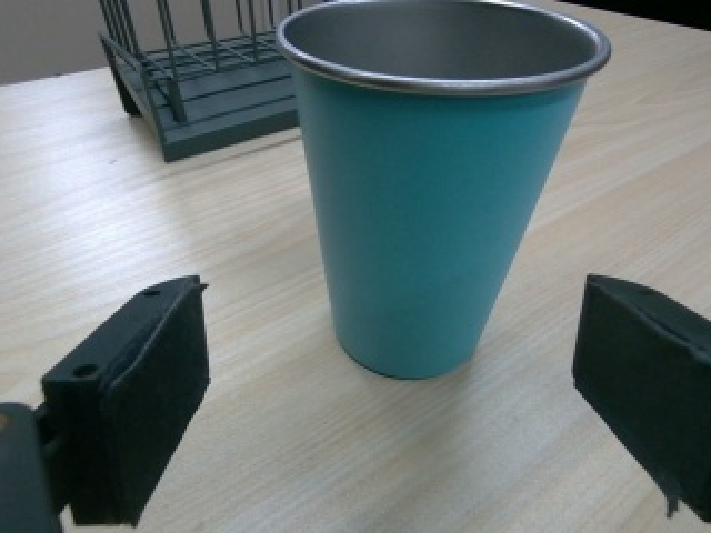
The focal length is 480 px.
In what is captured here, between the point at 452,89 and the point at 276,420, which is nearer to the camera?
the point at 452,89

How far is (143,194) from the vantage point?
0.279 meters

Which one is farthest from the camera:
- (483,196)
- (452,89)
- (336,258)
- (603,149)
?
(603,149)

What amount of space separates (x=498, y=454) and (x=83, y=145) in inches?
12.65

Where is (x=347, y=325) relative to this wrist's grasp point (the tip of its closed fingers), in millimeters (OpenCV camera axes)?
(-12, 14, 61)

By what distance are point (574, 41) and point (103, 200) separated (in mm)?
248

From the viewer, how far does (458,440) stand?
160mm

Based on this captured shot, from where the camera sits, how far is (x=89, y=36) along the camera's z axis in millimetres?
1383

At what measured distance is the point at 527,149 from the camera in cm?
11.7

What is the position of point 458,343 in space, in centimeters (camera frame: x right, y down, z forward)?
(3.7, 2.7, 17.1)

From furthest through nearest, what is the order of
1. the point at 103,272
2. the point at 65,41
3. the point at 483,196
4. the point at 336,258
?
the point at 65,41 → the point at 103,272 → the point at 336,258 → the point at 483,196

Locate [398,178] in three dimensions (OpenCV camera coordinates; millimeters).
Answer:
(11, -22, 120)

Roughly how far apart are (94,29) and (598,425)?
1.650 meters

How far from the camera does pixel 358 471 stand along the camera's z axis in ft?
0.498

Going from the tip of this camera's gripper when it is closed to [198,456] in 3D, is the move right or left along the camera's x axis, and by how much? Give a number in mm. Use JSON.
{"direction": "left", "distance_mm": 60}

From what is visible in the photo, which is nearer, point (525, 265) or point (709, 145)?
point (525, 265)

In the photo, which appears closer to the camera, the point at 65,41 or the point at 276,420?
the point at 276,420

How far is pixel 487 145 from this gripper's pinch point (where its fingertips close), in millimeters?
42

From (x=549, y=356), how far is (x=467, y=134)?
0.115 meters

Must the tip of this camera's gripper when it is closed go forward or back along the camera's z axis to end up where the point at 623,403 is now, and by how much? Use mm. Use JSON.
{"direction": "back", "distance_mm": 30}

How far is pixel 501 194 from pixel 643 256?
0.158m

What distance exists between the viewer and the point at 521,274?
228 millimetres

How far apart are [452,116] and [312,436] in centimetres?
11.1

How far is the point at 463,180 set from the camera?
11.9 centimetres

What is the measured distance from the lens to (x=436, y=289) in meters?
0.146

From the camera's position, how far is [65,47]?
4.481 feet

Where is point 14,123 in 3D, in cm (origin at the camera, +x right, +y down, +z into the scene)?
(-25.2, -10.6, 35.2)
